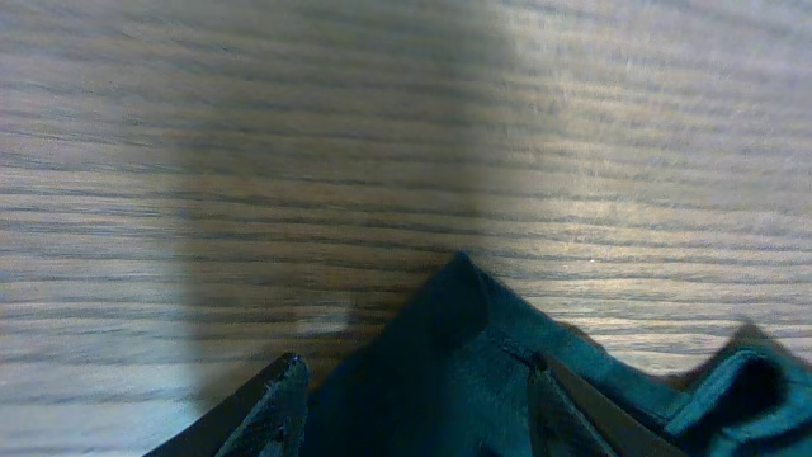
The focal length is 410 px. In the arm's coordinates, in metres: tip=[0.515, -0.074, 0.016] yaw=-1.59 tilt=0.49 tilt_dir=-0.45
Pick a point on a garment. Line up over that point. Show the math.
Garment: pixel (449, 391)
Spot straight below the gripper: (389, 348)
Offset right in the picture ≈ 0.018 m
Offset up in the picture ≈ -0.014 m
Picture right, in the arm's axes = (cos(yaw), sin(yaw)) = (cos(-1.59), sin(-1.59)) = (-0.019, -1.000)
Picture up, in the arm's axes = (-sin(yaw), cos(yaw)) = (1.000, -0.019)
Move = offset right * picture right + offset up * picture up = 0.018 * (-0.019, -1.000) + (-0.014) * (1.000, -0.019) = (-0.014, -0.018) m
Target = tip + move = (0.515, -0.074) + (-0.014, -0.018) = (0.501, -0.092) m
Distance to move = sqrt((-0.014)^2 + (-0.018)^2) = 0.023 m
Lined up before the move (within 0.02 m)? 0.023 >= 0.02, so no
